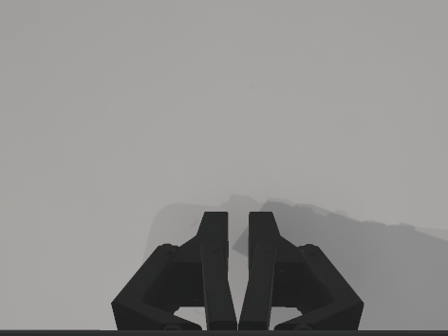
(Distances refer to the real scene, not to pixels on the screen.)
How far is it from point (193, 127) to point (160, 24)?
0.05 meters

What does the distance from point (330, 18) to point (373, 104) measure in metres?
0.04

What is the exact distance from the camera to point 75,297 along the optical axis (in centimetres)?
19.7

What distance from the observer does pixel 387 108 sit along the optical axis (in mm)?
163

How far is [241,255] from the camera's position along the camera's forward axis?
17.6cm

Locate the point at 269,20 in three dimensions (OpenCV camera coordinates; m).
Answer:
(0.019, -0.063, 0.178)

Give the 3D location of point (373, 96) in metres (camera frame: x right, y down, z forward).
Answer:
(0.060, -0.028, 0.165)

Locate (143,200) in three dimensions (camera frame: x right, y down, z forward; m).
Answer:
(-0.037, 0.015, 0.190)

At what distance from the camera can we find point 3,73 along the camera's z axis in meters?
0.21

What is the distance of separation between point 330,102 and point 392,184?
0.04 meters

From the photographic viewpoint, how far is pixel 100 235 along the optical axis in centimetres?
19.5

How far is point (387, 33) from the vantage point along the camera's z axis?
6.48 inches

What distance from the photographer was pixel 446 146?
156mm

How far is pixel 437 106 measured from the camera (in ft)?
0.52

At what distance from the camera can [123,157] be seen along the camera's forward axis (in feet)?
0.63

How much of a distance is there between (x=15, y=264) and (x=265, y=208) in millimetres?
129
